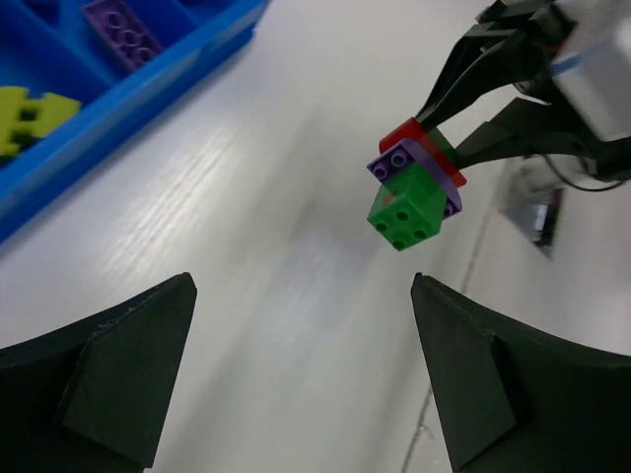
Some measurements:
[INFO] closer_to_gripper the green brick at [408, 206] or the purple brick at [112, 19]: green brick
